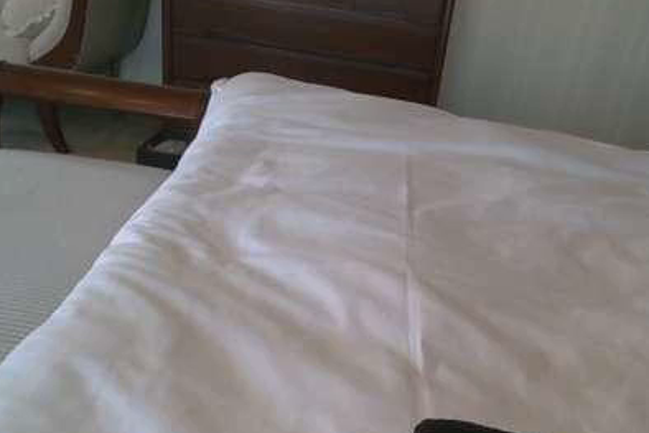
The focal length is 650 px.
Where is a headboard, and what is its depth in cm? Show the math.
Location: (313, 10)
Edges: (163, 2), (450, 22)
Apparent size = sqrt((450 - 163)^2 + (22 - 2)^2) = 288 px
Real size: about 113.5 cm
Depth = focal length * real size / apparent size = 650 * 113.5 / 288 = 256.2 cm
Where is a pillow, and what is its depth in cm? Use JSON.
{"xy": [28, 10], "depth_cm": 248.6}
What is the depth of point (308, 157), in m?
0.902
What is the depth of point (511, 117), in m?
3.236
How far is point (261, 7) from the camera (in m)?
2.541
